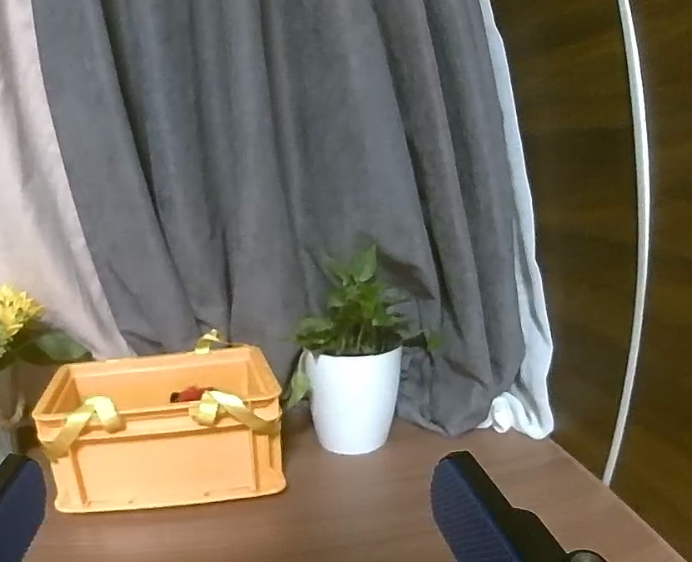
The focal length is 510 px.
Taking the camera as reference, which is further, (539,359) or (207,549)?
(539,359)

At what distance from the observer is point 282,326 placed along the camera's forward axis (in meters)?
0.775

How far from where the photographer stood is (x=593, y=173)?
0.588m

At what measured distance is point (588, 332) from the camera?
2.068 feet

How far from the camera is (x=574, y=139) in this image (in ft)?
2.012

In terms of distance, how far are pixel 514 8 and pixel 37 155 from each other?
76.9 centimetres

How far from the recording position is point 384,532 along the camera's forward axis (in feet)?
1.718

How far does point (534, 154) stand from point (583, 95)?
0.466 ft

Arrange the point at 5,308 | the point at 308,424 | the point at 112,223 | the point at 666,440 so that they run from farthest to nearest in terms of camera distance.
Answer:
the point at 308,424 → the point at 112,223 → the point at 5,308 → the point at 666,440

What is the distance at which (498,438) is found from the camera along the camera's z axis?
73.1 cm

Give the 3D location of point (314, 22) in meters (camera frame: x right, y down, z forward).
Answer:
(-0.030, -0.383, 0.699)

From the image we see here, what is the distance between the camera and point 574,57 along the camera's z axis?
576mm

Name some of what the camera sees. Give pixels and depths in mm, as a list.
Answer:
- white potted plant [351,404]: 669 mm
- orange plastic crate [167,446]: 537 mm

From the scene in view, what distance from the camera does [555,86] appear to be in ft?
2.060

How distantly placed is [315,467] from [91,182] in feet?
1.736

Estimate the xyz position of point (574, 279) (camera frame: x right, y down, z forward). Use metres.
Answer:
(0.314, -0.005, 0.652)

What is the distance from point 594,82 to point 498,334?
1.200 feet
